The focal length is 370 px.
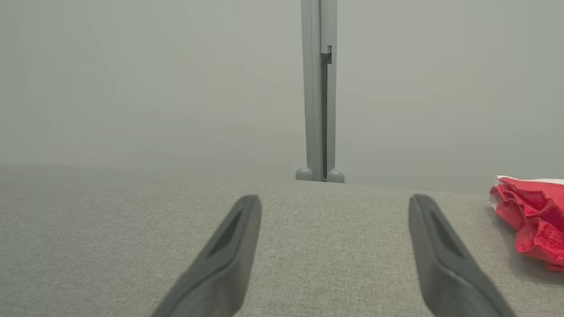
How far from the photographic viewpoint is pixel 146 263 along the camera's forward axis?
12.49 inches

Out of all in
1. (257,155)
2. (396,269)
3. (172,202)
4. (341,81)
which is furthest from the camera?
(257,155)

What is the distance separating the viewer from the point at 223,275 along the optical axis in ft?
0.260

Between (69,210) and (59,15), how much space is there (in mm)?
617

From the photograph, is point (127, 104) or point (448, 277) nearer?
point (448, 277)

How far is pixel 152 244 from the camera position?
1.124 ft

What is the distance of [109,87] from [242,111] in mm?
316

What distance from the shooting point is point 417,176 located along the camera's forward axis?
29.95 inches

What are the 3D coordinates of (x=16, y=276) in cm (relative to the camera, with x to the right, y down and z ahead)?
(-21.3, 9.6, 31.6)

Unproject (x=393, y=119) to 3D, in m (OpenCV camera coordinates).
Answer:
(0.228, -0.080, 0.731)

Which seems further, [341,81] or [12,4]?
[12,4]

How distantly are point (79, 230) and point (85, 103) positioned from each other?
0.640 metres

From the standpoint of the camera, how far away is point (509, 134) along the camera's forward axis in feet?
2.198

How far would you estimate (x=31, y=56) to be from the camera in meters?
0.911

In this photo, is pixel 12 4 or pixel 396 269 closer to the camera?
pixel 396 269

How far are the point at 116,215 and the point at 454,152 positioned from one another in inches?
24.22

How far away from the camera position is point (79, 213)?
16.16 inches

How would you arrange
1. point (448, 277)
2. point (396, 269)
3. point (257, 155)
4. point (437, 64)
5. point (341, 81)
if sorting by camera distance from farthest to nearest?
point (257, 155) > point (341, 81) > point (437, 64) > point (396, 269) > point (448, 277)

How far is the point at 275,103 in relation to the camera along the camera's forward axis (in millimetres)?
796

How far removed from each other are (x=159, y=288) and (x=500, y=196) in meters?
0.333

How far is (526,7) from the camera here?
58.8 centimetres

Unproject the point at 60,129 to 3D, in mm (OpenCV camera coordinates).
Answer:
(-543, -69, 976)

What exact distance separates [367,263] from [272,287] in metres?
0.080
